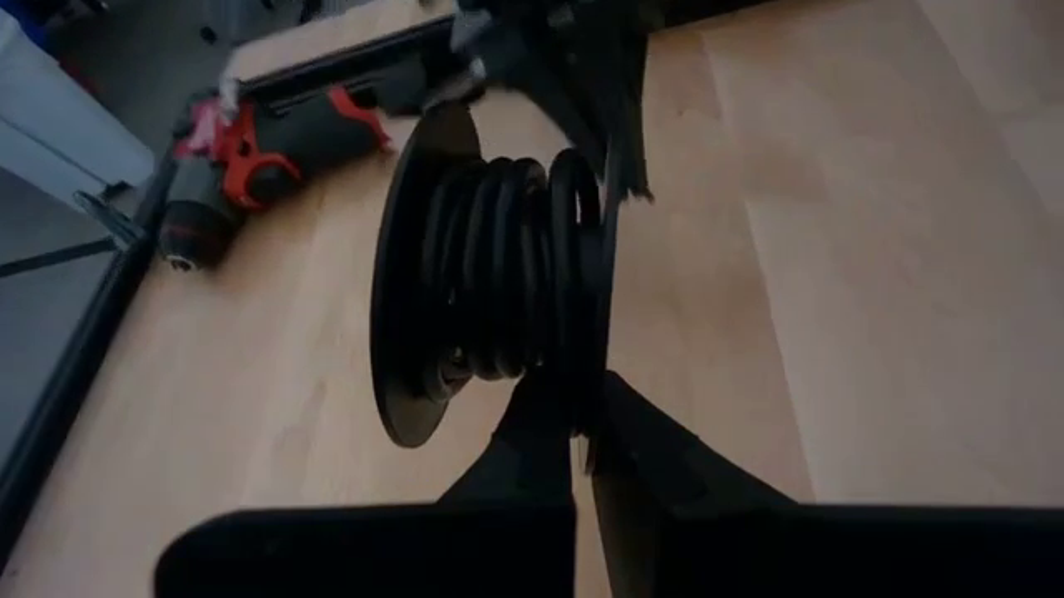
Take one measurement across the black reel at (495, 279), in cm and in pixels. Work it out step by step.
Real size: about 3.9 cm
Opposite edges: (375, 270), (609, 288)
Size in the image = sqrt((609 - 375)^2 + (288 - 270)^2) = 235 px
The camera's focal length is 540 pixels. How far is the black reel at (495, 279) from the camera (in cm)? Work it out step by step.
Depth = focal length * real size / size in the image = 540 * 3.9 / 235 = 9.0 cm
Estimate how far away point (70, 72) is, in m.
2.925
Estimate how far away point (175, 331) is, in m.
0.400
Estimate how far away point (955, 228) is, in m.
0.257
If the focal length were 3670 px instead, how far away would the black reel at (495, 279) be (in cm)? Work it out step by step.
Depth = focal length * real size / size in the image = 3670 * 3.9 / 235 = 60.9 cm
